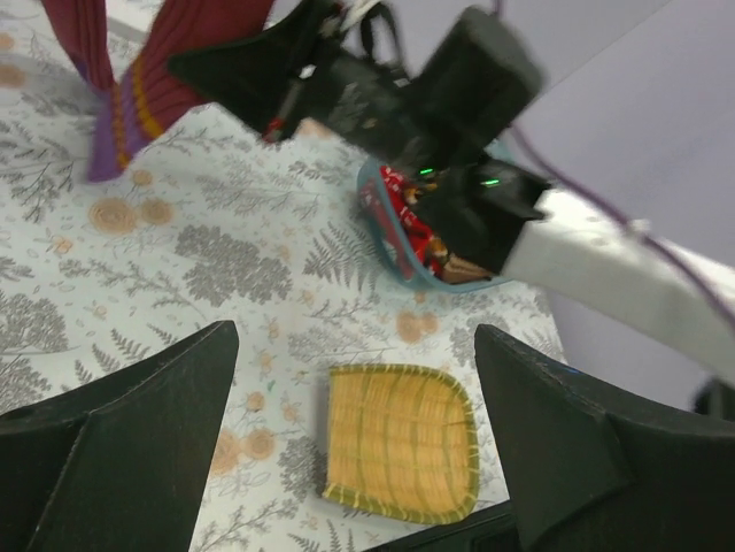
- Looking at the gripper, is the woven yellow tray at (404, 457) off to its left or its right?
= right
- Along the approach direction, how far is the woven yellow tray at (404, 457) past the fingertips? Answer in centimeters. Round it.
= 9
